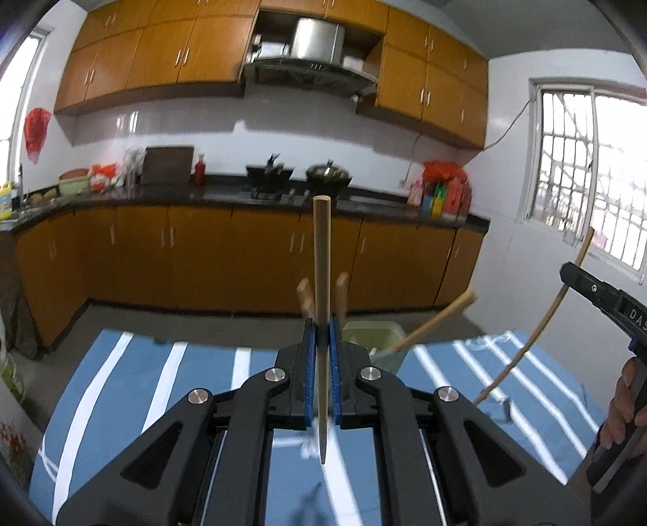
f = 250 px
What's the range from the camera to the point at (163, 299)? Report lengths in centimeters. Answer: 135.4 cm.
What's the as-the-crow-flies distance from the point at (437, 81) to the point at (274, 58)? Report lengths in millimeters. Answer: 1229 mm.
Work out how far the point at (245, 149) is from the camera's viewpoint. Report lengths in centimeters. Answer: 165.3 cm.
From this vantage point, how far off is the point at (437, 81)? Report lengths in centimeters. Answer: 140.1 cm.
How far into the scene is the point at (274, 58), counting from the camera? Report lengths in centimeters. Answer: 108.2 cm.
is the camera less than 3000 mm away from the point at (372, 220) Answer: Yes.
